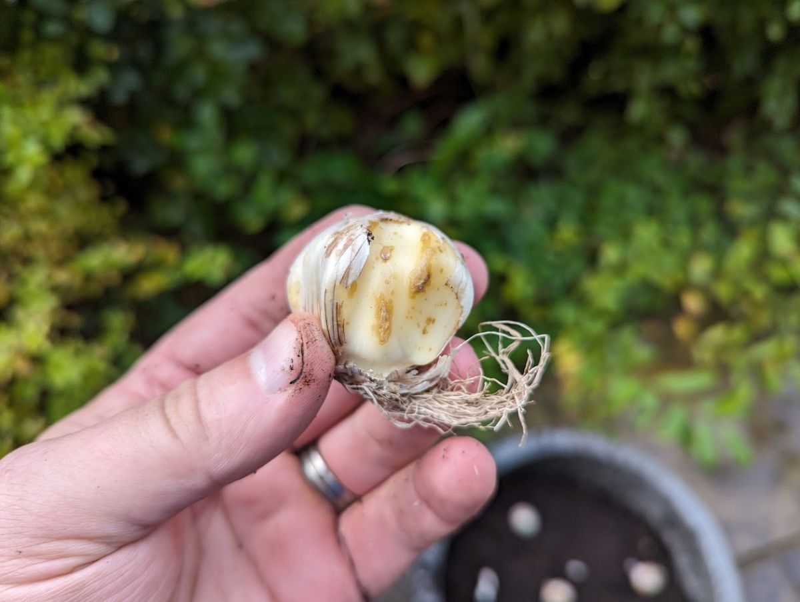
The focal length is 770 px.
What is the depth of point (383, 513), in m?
0.181
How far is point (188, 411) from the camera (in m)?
0.139
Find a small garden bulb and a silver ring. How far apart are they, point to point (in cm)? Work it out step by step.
Small garden bulb: pixel (409, 322), depth ≈ 15.7 cm
Silver ring: pixel (325, 479), depth ≈ 19.0 cm
Gap across the image ≈ 4.5 cm
Depth gap = 19.0 − 15.7 = 3.3 cm
Straight-line distance = √(gap across the image² + depth gap²) = √(4.5² + 3.3²) = 5.6 cm
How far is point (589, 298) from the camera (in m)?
0.252
